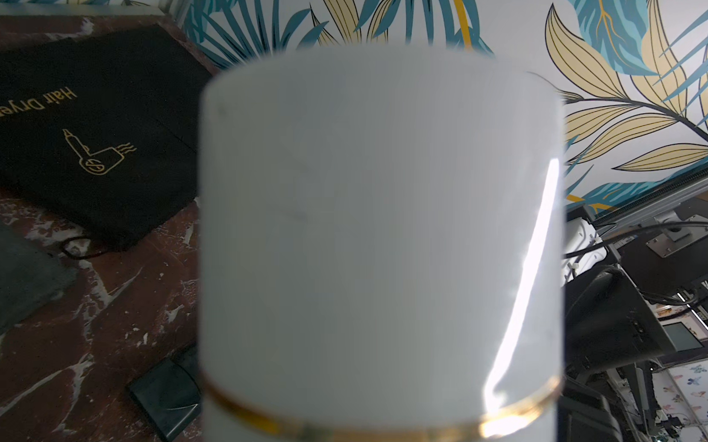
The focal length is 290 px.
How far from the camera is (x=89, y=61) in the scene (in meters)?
0.462

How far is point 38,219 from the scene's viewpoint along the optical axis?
343 millimetres

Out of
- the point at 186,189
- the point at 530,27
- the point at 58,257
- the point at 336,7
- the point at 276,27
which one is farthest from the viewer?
the point at 276,27

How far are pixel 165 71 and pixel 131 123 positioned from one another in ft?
0.470

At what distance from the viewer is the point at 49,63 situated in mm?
420

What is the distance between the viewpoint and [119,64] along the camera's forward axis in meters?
0.494

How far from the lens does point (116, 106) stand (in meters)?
0.458

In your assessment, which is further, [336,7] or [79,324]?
[336,7]

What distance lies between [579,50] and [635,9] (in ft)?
0.297

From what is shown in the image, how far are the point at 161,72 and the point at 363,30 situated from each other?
15.42 inches

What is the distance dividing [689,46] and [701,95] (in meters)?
0.099

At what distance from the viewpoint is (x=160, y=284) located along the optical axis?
39.0cm

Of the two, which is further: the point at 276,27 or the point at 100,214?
the point at 276,27

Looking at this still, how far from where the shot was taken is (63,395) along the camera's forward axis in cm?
28.8

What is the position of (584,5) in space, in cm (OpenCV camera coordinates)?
(41.8, -36.5, 50.3)

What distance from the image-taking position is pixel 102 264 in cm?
36.1

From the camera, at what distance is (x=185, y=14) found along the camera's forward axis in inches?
27.75

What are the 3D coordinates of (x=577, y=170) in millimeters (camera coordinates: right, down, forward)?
(531, -111, 645)

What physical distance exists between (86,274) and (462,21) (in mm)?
706

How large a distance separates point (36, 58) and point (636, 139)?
3.390ft

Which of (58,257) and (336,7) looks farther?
(336,7)

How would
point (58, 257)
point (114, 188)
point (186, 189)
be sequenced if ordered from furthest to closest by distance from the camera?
1. point (186, 189)
2. point (114, 188)
3. point (58, 257)

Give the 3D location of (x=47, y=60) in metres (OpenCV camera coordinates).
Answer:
(-0.402, -0.198, 0.420)
